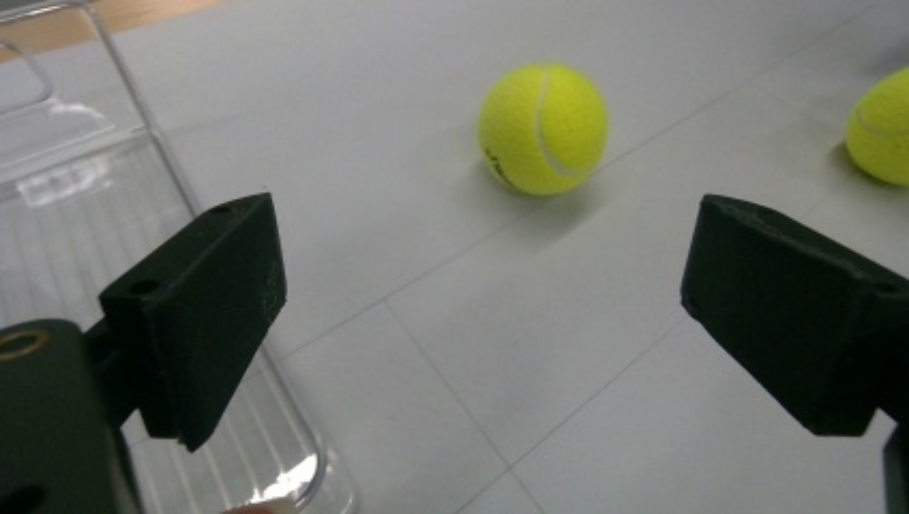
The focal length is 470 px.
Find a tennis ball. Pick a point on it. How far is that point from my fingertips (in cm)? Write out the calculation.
Where the fingertips would meet: pixel (474, 237), depth: about 10.8 cm
Tennis ball: pixel (543, 116), depth: about 21.2 cm
Ahead = object depth - fingertip depth = 21.2 - 10.8 = 10.4 cm
Right of the fingertips: about 3.6 cm
Down from the fingertips: about -6.0 cm
Distance = sqrt(ahead^2 + right^2 + down^2) = sqrt(10.4^2 + 3.6^2 + (-6.0)^2) = 12.5 cm
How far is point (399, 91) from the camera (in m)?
0.307
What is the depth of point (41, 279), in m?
0.217
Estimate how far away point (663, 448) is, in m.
0.188
